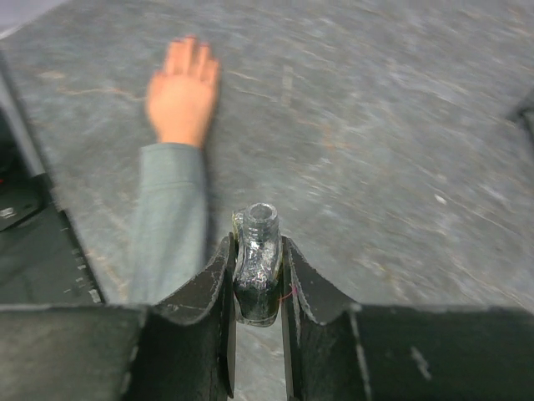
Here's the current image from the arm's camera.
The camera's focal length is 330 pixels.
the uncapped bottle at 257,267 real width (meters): 0.016
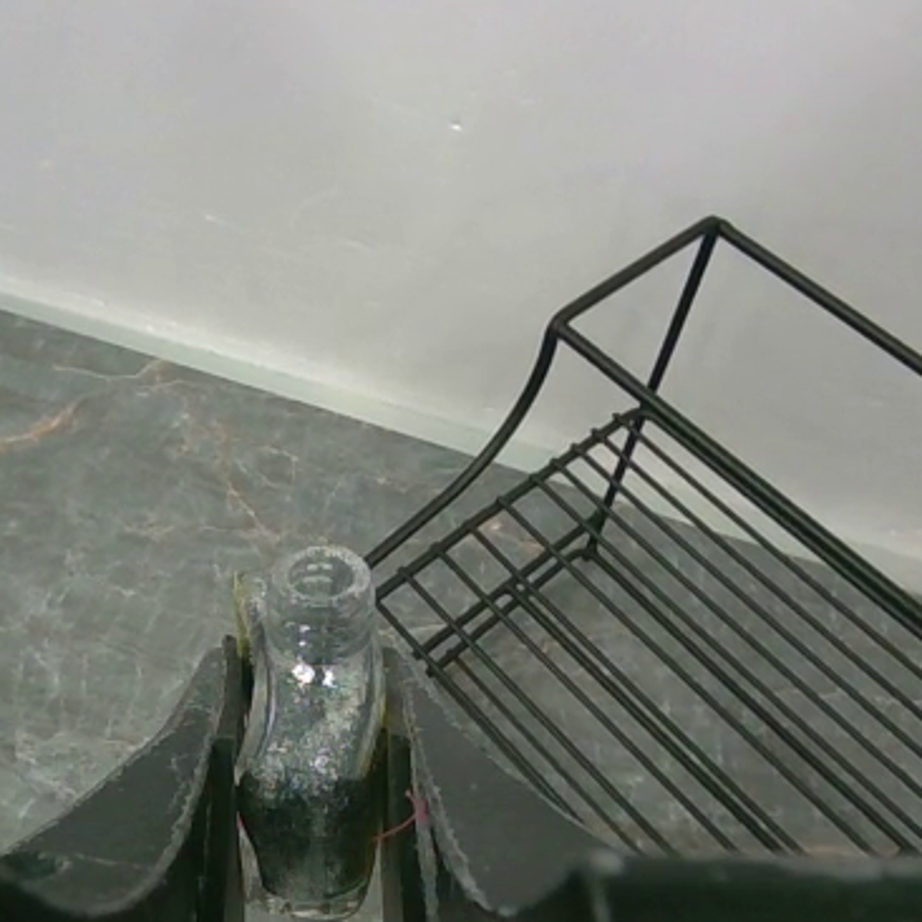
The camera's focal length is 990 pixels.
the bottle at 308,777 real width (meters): 0.016
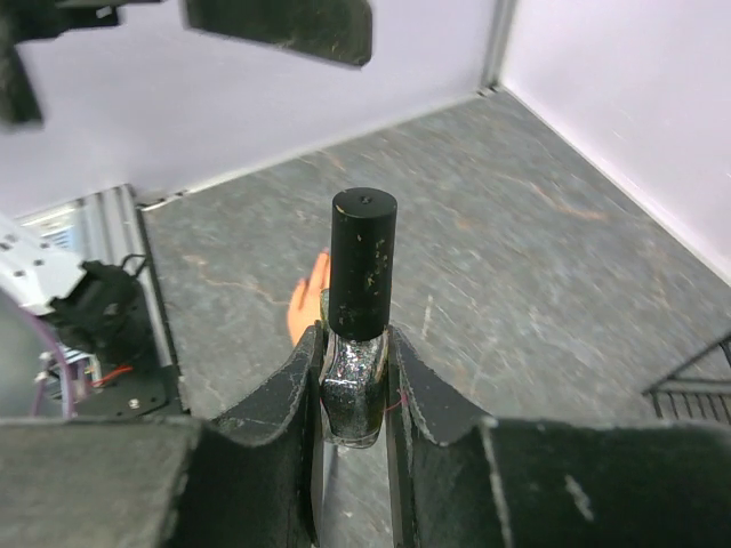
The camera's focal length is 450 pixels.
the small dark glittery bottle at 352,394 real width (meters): 0.015
